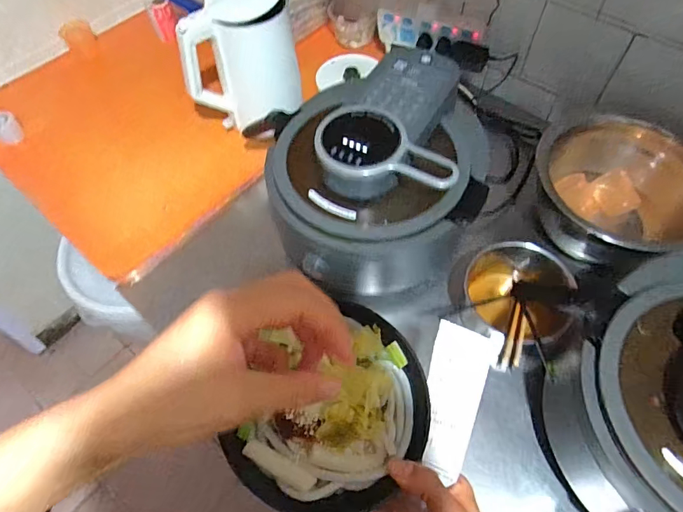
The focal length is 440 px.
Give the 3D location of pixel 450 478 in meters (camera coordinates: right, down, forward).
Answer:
(0.089, 0.183, 0.363)

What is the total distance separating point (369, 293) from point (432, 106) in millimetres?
293

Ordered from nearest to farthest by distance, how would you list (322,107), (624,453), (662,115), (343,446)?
(343,446), (624,453), (322,107), (662,115)

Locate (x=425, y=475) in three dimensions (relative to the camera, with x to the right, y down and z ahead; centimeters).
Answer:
(6.2, 16.1, 32.5)

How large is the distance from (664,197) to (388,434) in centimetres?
65.6

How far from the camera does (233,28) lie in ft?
2.328

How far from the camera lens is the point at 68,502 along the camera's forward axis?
1361 mm

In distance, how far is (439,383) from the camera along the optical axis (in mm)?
378

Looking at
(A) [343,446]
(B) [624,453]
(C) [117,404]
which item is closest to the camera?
(C) [117,404]

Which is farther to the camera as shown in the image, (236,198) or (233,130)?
(233,130)

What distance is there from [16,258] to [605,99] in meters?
1.534

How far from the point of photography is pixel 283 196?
24.40 inches

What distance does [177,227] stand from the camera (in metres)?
0.794

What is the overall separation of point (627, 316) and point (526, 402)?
0.675 ft

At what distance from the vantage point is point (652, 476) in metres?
0.427

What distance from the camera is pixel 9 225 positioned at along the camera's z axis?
4.014 feet

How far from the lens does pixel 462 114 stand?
688mm

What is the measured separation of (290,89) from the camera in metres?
0.827

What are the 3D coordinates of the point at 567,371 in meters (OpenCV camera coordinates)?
(0.267, 0.137, 0.522)

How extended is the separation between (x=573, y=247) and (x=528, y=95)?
36.7 cm

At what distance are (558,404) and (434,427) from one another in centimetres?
25.1
